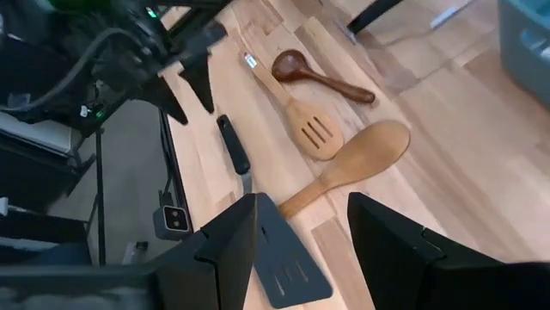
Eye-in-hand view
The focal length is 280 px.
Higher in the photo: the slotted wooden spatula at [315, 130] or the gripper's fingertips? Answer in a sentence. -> The slotted wooden spatula at [315, 130] is higher in the photo.
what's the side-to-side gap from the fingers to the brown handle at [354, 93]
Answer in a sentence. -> With respect to the gripper tips, the lateral displacement of the brown handle at [354, 93] is 3.6 inches to the right.
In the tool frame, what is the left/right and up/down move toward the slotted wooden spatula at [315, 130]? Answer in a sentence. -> To center the slotted wooden spatula at [315, 130] on the tool axis, the gripper moves 1.5 inches to the right and 2.0 inches down.
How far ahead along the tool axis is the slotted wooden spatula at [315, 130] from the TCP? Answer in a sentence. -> The approach-axis offset between the TCP and the slotted wooden spatula at [315, 130] is 11.4 inches.
